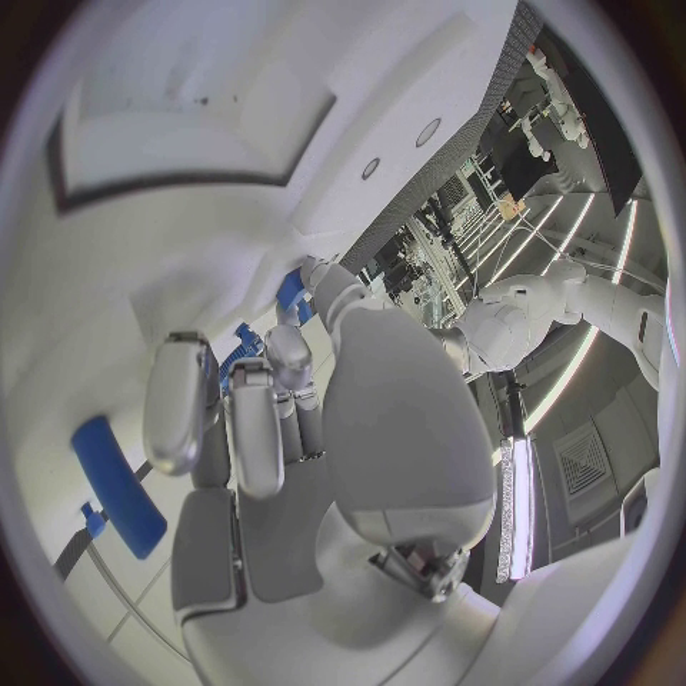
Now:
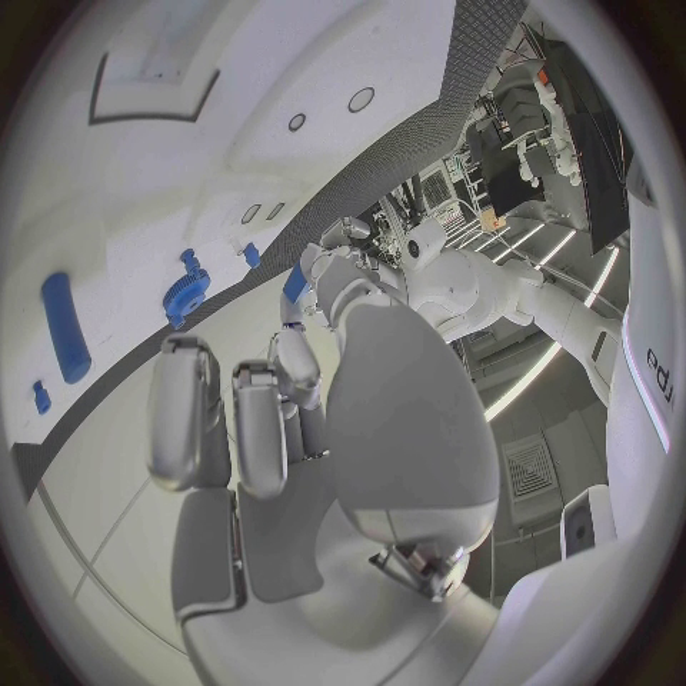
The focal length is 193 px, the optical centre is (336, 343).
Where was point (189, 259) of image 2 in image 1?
[245, 333]
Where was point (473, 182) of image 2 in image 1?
[486, 172]
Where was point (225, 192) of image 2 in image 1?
[286, 257]
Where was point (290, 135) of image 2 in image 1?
[362, 183]
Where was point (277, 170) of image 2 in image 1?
[341, 222]
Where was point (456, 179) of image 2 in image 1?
[468, 174]
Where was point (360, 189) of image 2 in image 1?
[397, 215]
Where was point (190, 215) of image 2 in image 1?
[248, 290]
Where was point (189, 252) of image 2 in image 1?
[244, 326]
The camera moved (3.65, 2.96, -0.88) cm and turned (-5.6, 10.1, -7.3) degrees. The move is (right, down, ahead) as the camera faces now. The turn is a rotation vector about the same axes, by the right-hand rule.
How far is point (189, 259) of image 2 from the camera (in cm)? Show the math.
In image 1: (245, 333)
Lens distortion: too large to triangulate
Estimated depth ≈ 13.0 cm
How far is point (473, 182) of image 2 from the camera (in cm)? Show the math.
In image 1: (486, 172)
Lens distortion: too large to triangulate
Estimated depth ≈ 241.4 cm
